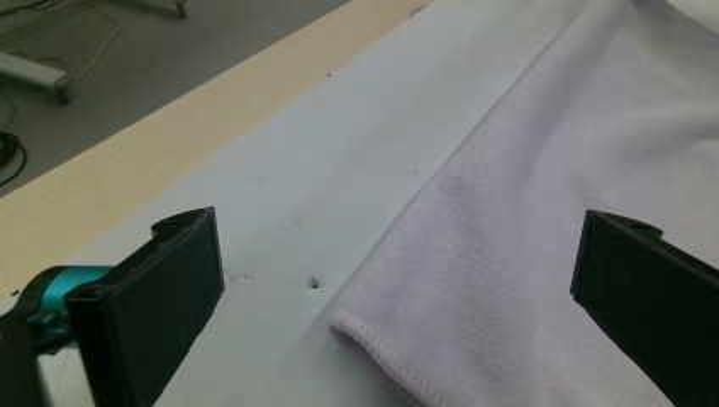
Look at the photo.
Prompt: The point at (324, 229): how much farther than the point at (290, 355)? Tell me briefly.
Response: Estimated 3.5 cm.

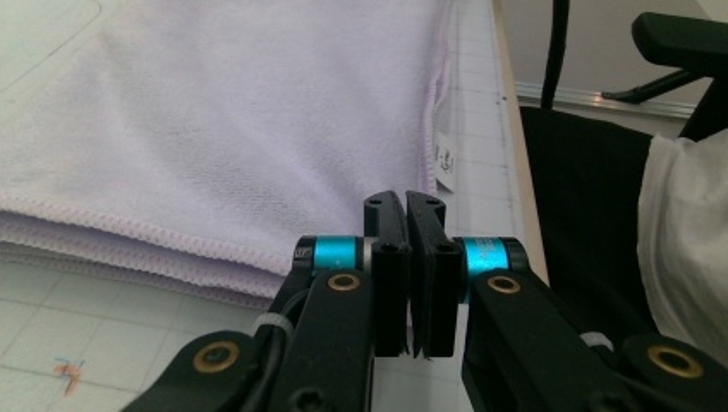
Prompt: The point at (138, 134): how much farther than the point at (498, 258)? Tell me briefly.
Response: Estimated 9.3 cm.

